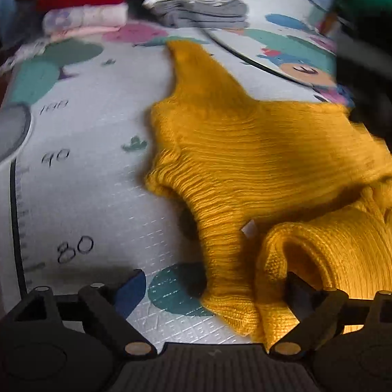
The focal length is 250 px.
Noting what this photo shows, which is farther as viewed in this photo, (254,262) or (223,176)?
(223,176)

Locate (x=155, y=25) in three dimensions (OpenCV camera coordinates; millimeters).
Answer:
(-104, -408, 506)

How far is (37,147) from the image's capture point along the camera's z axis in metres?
0.214

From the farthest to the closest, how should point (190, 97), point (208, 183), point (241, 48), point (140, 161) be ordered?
point (241, 48)
point (190, 97)
point (140, 161)
point (208, 183)

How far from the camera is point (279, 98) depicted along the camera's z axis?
0.377m

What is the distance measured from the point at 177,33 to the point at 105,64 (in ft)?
0.790

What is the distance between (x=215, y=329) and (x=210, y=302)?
0.080 ft

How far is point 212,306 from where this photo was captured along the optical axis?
132 mm

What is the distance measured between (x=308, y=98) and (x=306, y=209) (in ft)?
0.997

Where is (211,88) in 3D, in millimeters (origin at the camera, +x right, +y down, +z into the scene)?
(16, -129, 285)

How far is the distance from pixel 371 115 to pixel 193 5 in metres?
0.555

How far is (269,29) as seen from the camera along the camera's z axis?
0.721 m

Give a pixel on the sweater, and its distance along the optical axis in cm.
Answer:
(260, 161), 21.9 cm

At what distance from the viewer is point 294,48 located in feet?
2.012

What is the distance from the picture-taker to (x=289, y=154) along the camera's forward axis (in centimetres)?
23.2

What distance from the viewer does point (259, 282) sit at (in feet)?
0.446

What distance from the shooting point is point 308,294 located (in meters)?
0.095

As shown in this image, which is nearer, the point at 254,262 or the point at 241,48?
the point at 254,262
